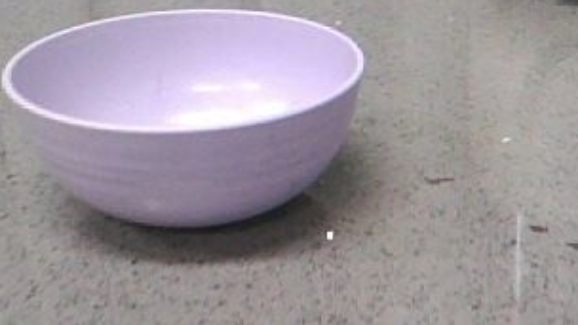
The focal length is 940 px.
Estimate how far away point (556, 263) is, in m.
0.345
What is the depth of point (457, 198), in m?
0.391
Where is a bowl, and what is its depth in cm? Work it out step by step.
Pixel: (208, 158)
Opposite edges: (19, 118), (350, 118)
Span in pixels = 350 − 19 = 331 px
True span ≈ 11.6 cm
Distance = focal length × true span / span in pixels = 940 × 11.6 / 331 = 32.9 cm
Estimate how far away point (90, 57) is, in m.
0.401
